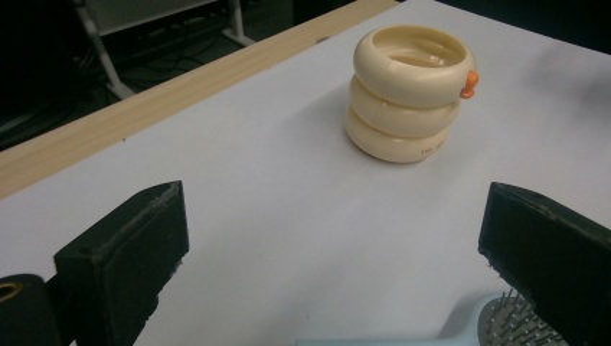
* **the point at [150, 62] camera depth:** 1686 mm
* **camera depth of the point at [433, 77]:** 238 mm
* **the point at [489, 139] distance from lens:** 341 mm
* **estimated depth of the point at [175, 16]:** 1930 mm
